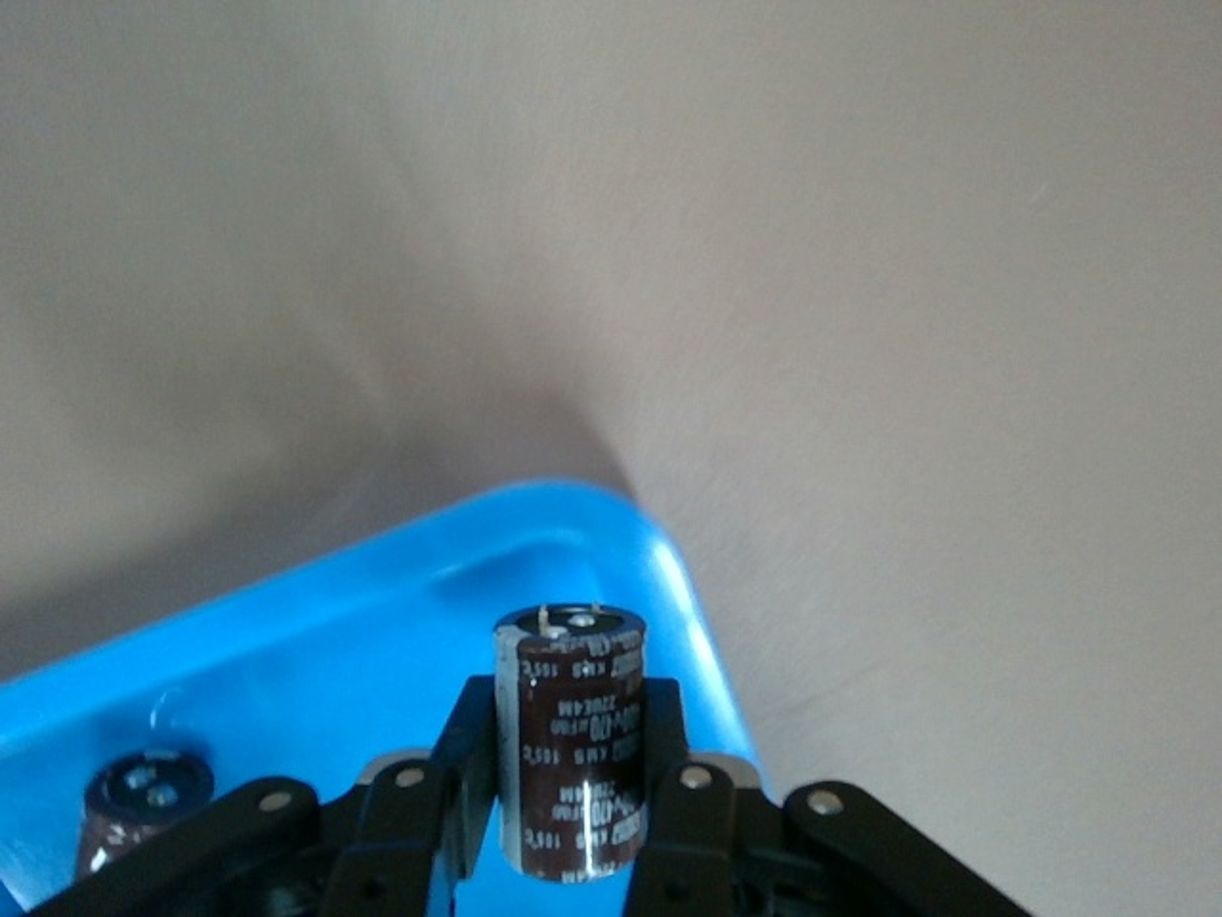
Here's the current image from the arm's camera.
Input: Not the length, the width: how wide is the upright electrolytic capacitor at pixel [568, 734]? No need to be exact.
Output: About 27 mm
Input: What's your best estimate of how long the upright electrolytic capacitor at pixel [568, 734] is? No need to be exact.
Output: About 50 mm
